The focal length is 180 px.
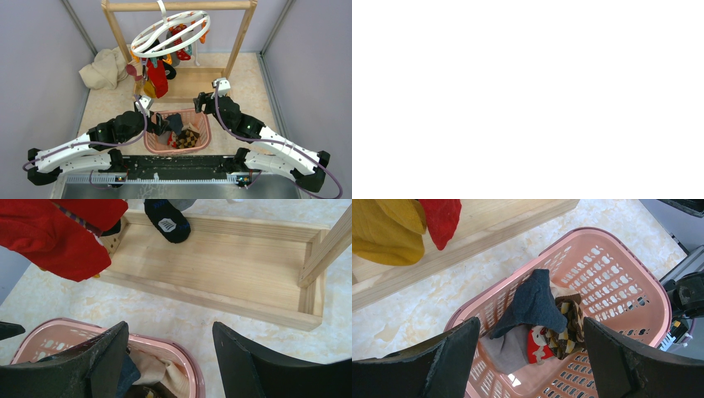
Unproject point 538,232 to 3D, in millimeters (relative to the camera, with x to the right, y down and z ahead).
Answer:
(20, -170, 460)

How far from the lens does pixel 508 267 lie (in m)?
0.414

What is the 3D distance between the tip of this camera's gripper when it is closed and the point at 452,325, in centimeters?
9.5

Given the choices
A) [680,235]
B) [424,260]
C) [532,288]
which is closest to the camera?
[532,288]

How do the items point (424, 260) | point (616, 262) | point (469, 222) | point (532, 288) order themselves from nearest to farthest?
1. point (532, 288)
2. point (616, 262)
3. point (424, 260)
4. point (469, 222)

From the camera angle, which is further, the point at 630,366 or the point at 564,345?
the point at 564,345

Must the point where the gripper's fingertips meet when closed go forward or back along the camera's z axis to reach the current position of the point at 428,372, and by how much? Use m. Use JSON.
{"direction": "back", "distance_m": 0.074}

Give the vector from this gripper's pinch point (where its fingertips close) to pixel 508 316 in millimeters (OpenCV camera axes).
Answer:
(-29, 4, 86)

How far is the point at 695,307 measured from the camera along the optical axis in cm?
34.7

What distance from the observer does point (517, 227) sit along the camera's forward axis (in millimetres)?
413

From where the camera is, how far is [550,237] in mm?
464

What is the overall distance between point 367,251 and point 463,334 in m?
0.183

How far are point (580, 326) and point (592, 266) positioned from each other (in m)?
0.114

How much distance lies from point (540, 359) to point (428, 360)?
0.281 m

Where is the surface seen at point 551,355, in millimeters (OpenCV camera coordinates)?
(40, 112, 349)

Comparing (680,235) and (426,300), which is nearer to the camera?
(426,300)

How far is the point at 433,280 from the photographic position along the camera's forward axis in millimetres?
369

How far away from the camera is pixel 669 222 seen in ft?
1.922

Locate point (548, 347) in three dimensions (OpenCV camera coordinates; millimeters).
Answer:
(33, 93, 343)

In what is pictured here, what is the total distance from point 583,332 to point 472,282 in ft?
0.817

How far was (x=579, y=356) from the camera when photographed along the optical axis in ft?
1.194

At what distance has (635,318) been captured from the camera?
0.998ft

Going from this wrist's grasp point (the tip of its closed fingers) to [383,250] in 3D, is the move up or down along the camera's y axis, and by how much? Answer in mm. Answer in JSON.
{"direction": "up", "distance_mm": 75}

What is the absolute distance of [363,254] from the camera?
0.200 m

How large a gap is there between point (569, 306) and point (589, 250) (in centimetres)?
10.8

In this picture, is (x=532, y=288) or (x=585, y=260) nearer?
(x=532, y=288)
